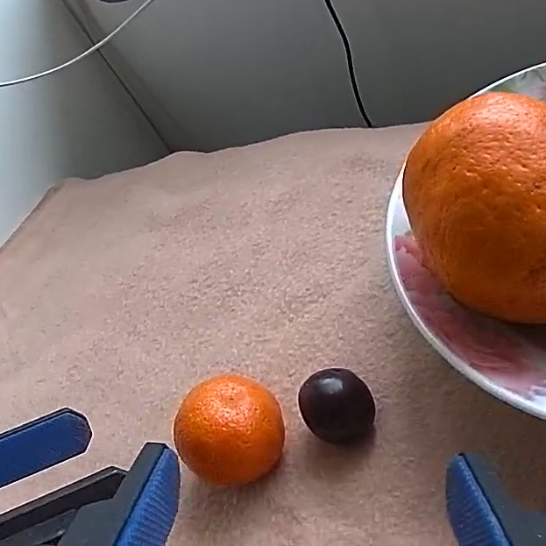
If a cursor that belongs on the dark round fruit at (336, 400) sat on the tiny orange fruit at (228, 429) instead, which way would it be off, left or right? Left.
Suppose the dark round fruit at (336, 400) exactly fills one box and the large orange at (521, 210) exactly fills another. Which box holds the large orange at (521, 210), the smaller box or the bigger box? The bigger box.
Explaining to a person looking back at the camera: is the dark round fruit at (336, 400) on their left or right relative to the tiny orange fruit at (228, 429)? Left.
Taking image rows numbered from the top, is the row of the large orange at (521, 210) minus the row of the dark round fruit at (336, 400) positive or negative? Negative.
